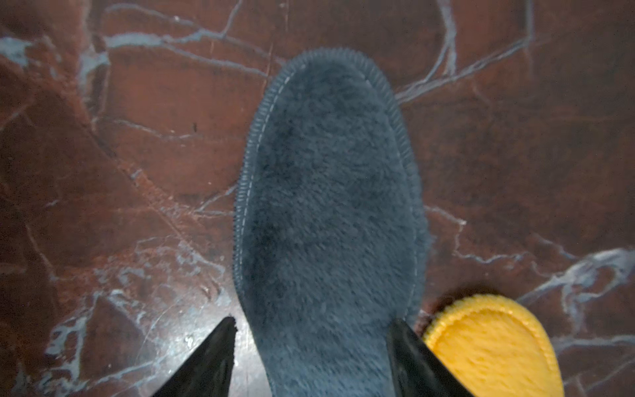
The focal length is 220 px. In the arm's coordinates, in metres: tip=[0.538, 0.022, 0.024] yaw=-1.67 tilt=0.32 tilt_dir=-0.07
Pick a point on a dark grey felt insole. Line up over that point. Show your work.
Dark grey felt insole: at (329, 192)
Where the gripper would land: (311, 309)
Error right in the picture ≈ 0.007 m
Error up in the picture ≈ 0.053 m
Picture right, in the arm's axes = (cos(yaw), sin(yaw)) = (cos(-1.67), sin(-1.67)) = (-0.099, -0.995)
Picture up, in the arm's axes = (-sin(yaw), cos(yaw)) = (0.995, -0.099)
Move = error right × picture right + error up × picture up = 0.007 × (-0.099, -0.995) + 0.053 × (0.995, -0.099) = (0.052, -0.012) m
New position = tip + move = (0.538, 0.022) + (0.052, -0.012) = (0.590, 0.010) m
Distance to move = √(0.052² + (-0.012)²) = 0.053 m
Already lined up (within 0.02 m)? 0.053 ≥ 0.02, so no
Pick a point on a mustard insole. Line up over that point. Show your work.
Mustard insole: at (491, 343)
Where the gripper would land: (311, 309)
Error right in the picture ≈ 0.082 m
Error up in the picture ≈ -0.010 m
Picture right, in the arm's axes = (cos(yaw), sin(yaw)) = (cos(-1.67), sin(-1.67)) = (-0.099, -0.995)
Picture up, in the arm's axes = (-sin(yaw), cos(yaw)) = (0.995, -0.099)
Move = error right × picture right + error up × picture up = 0.082 × (-0.099, -0.995) + (-0.010) × (0.995, -0.099) = (-0.018, -0.081) m
New position = tip + move = (0.538, 0.022) + (-0.018, -0.081) = (0.520, -0.059) m
Distance to move = √((-0.018)² + (-0.081)²) = 0.083 m
Already lined up (within 0.02 m)? 0.083 ≥ 0.02, so no
